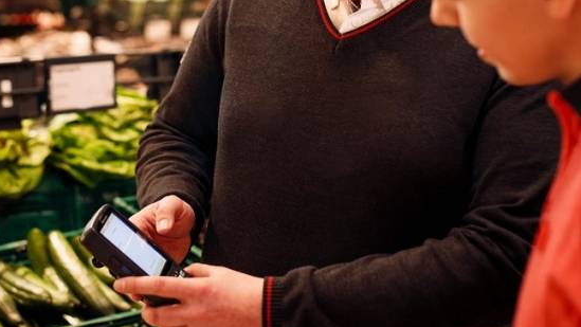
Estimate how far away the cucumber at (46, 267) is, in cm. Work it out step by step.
Endpoints: (31, 229), (68, 311)
Physical size ≈ 25.7 cm
Apparent size = √((68 − 31)² + (311 − 229)²) = 90 px
Focal length ≈ 910 px
Distance = focal length × physical size ÷ apparent size = 910 × 25.7 ÷ 90 = 259.9 cm
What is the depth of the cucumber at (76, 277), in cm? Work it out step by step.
Endpoints: (48, 233), (108, 314)
Physical size ≈ 27.7 cm
Apparent size = √((108 − 48)² + (314 − 233)²) = 101 px
Distance = focal length × physical size ÷ apparent size = 910 × 27.7 ÷ 101 = 249.6 cm
